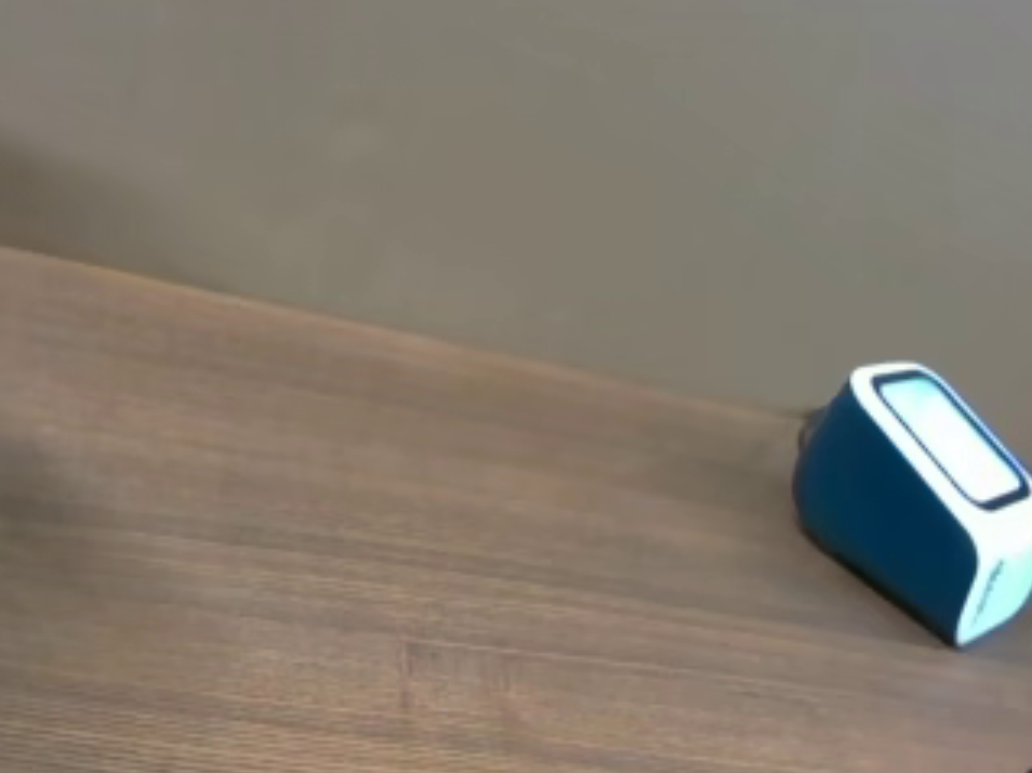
At full length, the white barcode scanner at pixel x=920, y=505 measures close to 13.5 centimeters.
The real-world width of the white barcode scanner at pixel x=920, y=505 is close to 9.4 centimeters.
The distance between the lens and the white barcode scanner at pixel x=920, y=505 is 48.4 centimeters.
